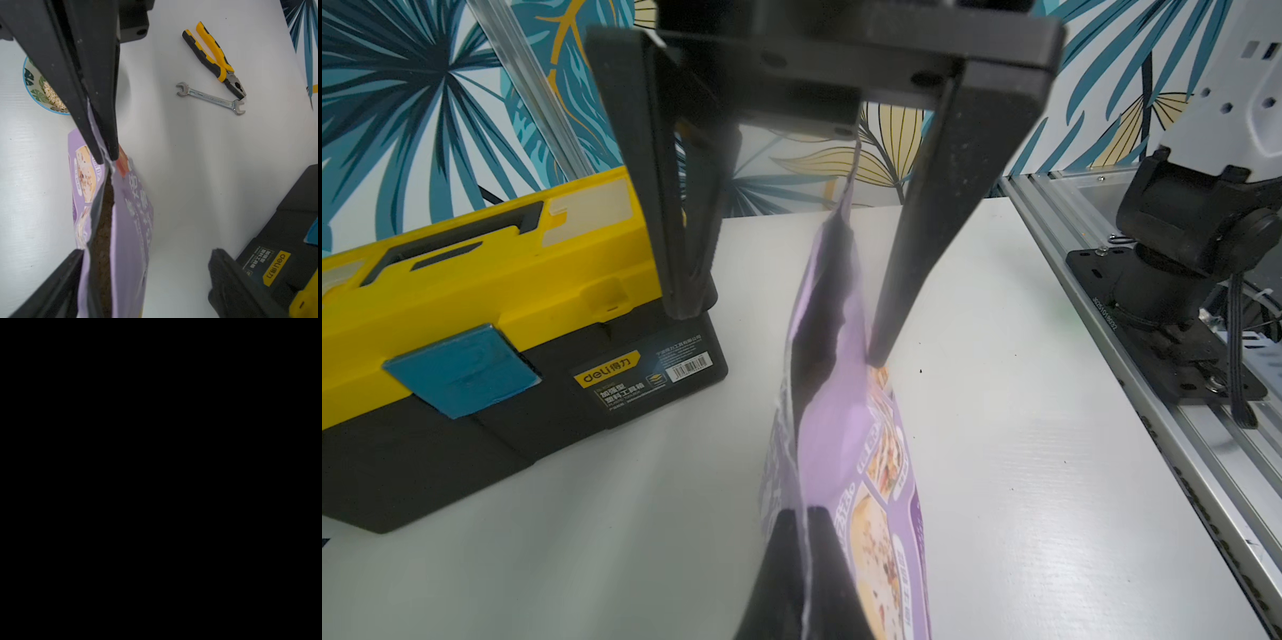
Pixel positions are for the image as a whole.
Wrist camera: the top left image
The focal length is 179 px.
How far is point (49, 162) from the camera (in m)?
0.285
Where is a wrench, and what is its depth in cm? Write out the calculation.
Position in the image: (209, 97)
Opposite edges: (180, 89), (240, 107)
Apparent size = √((240 − 180)² + (107 − 89)²) = 63 px
Real size ≈ 12.9 cm
Depth = focal length × real size / apparent size = 179 × 12.9 / 63 = 36.7 cm
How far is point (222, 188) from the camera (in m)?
0.334
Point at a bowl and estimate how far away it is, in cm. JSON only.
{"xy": [32, 83], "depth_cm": 25.7}
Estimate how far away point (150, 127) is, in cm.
32.8
